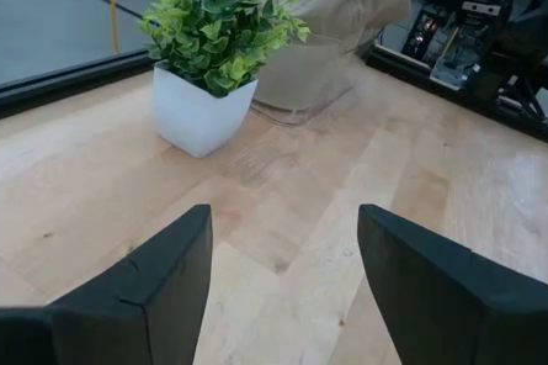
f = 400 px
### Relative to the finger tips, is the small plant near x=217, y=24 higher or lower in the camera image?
Higher

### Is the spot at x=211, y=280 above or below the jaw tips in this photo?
Below

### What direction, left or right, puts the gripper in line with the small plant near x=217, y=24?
Left

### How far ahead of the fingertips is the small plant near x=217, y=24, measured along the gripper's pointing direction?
19.2 cm

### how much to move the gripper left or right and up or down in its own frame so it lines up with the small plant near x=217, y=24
Left: 2.9 cm; up: 4.1 cm

